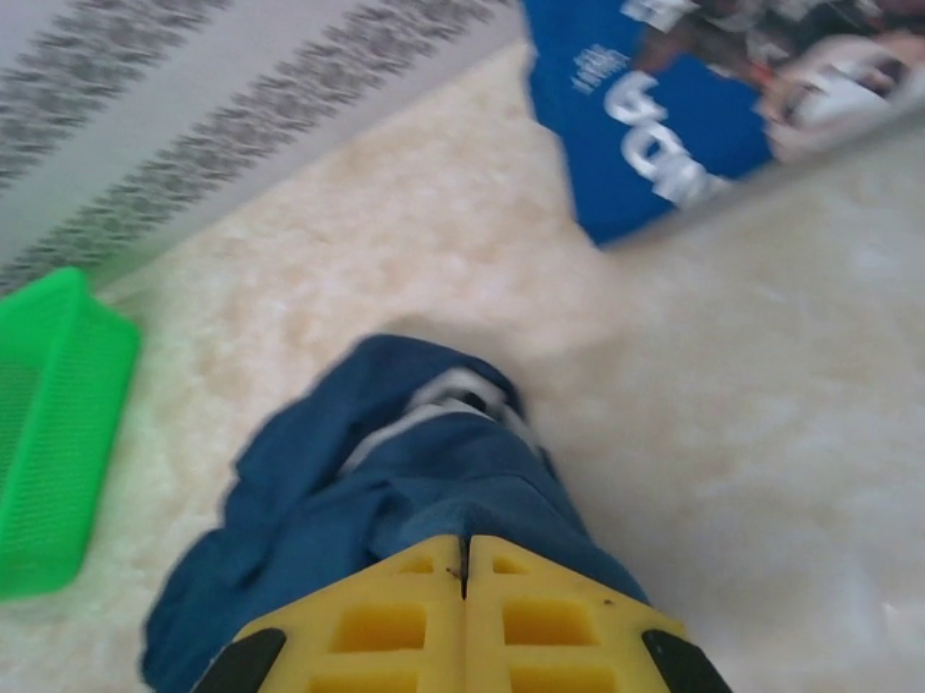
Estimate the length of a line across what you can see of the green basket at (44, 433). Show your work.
True size ≈ 33.4 cm
Opposite edges: (70, 269), (70, 581)
Size in the image = 581 - 269 = 312 px
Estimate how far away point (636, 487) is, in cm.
32.4
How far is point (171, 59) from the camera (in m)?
0.511
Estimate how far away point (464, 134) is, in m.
0.511
